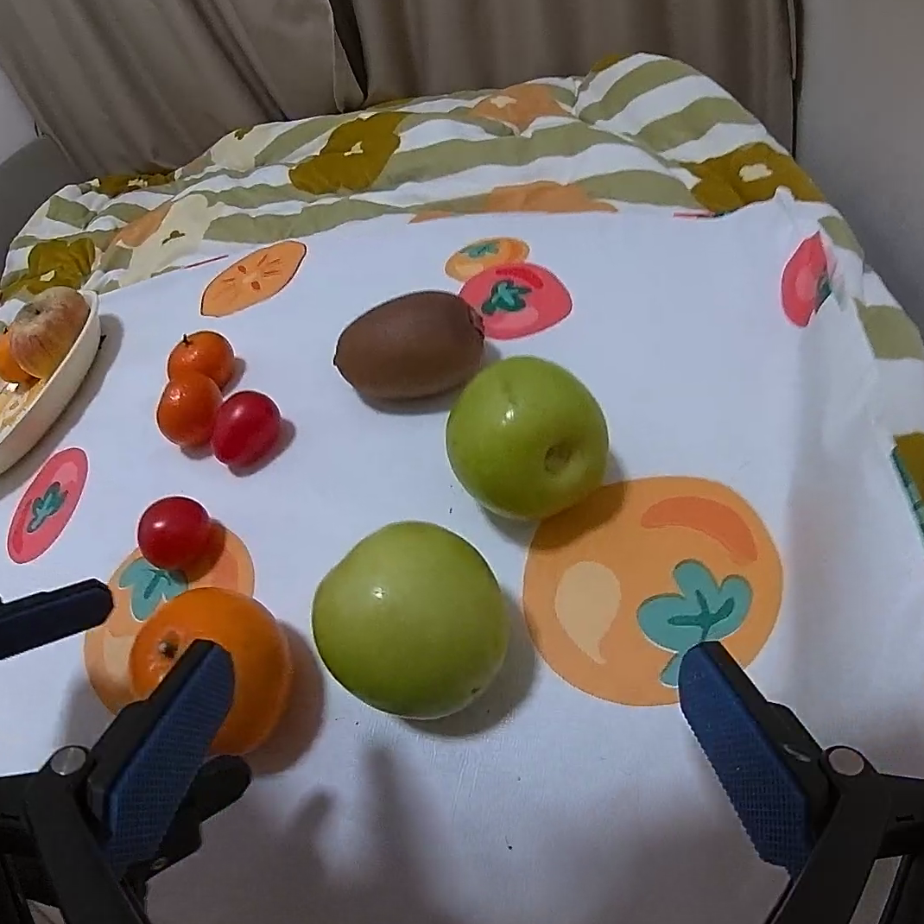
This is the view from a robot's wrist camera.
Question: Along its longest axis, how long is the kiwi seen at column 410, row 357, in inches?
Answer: 2.6

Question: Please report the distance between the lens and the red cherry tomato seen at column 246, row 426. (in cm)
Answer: 22.0

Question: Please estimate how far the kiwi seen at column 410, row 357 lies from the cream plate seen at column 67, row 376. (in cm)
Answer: 26.5

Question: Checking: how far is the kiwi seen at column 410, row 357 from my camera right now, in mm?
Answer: 208

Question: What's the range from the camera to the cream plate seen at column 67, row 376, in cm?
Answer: 29.2

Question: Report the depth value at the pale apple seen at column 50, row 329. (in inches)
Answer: 11.4

